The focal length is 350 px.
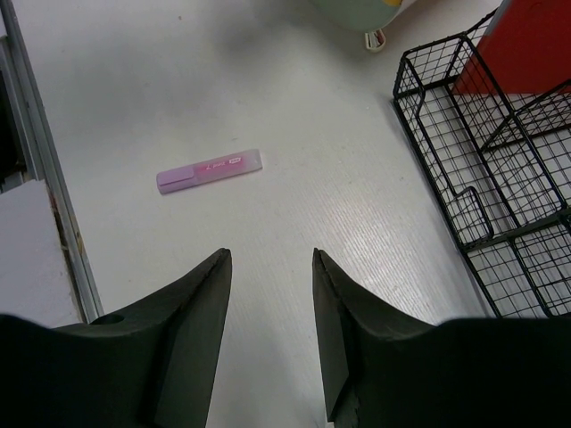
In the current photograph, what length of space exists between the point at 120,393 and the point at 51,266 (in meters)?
0.398

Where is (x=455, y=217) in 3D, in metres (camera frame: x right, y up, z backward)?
(0.168, 0.002, -0.345)

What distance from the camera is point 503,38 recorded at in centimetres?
29.4

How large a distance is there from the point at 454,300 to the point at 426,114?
197 millimetres

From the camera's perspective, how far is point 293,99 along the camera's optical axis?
0.404m

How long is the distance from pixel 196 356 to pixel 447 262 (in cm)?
30.4

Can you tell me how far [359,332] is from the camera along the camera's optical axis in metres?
0.067

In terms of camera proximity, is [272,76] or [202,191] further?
[272,76]

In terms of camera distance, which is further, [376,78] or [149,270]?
[376,78]

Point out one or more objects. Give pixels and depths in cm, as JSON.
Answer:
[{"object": "desk", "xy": [178, 89], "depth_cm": 42.7}, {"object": "basket", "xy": [464, 169], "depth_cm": 35.8}]

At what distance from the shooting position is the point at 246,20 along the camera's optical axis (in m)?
0.443

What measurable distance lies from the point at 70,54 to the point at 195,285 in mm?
509

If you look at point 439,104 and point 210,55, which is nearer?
point 439,104

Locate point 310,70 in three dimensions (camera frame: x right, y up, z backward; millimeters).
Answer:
(29, 176, -412)

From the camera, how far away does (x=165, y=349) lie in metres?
0.069

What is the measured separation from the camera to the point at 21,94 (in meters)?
0.456

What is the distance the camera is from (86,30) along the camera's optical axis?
47.1 centimetres

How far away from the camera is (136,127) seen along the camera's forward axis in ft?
1.377
